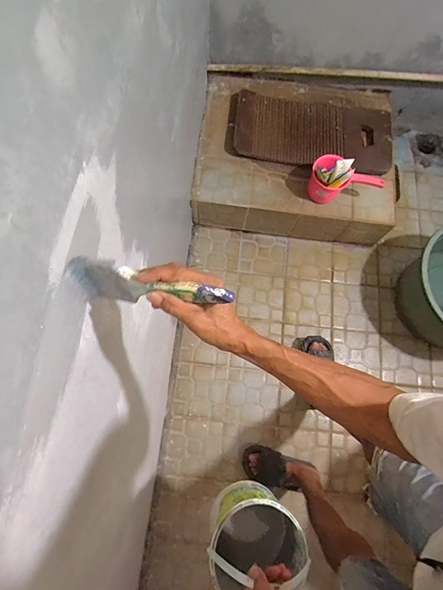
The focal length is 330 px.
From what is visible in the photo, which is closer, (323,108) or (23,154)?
(23,154)

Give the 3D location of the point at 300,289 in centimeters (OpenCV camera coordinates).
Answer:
(33.4, -2.2, 138.9)

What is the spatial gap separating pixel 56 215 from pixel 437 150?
1.90 meters

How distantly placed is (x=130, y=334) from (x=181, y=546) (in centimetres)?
91.2

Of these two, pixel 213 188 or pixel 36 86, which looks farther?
pixel 213 188

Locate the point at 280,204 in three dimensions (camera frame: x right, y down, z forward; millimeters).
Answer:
(229, -350, 1275)

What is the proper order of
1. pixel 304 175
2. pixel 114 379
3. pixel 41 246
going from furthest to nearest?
pixel 304 175 > pixel 114 379 > pixel 41 246

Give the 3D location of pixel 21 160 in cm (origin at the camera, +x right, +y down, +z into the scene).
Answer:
(-17.2, -11.6, 28.3)

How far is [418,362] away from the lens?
128.8 cm

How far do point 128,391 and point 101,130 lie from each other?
20.04 inches

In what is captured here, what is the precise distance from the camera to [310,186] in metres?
1.24

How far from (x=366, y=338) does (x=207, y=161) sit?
3.127ft

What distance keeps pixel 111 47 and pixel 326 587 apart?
60.10 inches

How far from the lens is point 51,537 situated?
411 mm

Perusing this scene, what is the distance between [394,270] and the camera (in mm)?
1484

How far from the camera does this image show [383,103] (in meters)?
1.47

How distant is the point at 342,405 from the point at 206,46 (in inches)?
57.90

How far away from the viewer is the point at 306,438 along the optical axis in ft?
4.06

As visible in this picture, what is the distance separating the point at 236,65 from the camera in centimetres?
142.9

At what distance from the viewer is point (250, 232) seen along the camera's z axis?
143.8 centimetres

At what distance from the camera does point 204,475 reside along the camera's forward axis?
1.19 metres

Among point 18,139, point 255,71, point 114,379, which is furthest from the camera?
point 255,71

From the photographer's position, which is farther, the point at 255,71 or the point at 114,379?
the point at 255,71
